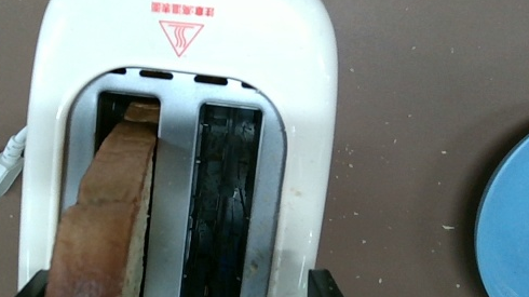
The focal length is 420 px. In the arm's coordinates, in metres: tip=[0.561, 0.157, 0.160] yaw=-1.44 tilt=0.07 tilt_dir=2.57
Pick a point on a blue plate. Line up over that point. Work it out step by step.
Blue plate: at (514, 234)
Going straight down, the gripper lands at: (188, 262)
Offset right in the picture ≈ 0.237 m
Offset up in the picture ≈ -0.053 m (measured in the arm's xy plane; from this camera angle, the point appears above the landing spot)
Picture right, in the arm's axes = (cos(yaw), sin(yaw)) = (cos(-1.44), sin(-1.44)) = (0.130, -0.991)
Picture up, in the arm's axes = (-sin(yaw), cos(yaw)) = (0.991, 0.130)
Move = offset right * picture right + offset up * picture up = 0.237 * (0.130, -0.991) + (-0.053) * (0.991, 0.130) = (-0.022, -0.242) m
Goal = tip + move = (0.561, 0.157) + (-0.022, -0.242) = (0.539, -0.085) m
Length of the move = sqrt((-0.022)^2 + (-0.242)^2) = 0.243 m
Lined up before the move (within 0.02 m)? 0.243 >= 0.02, so no
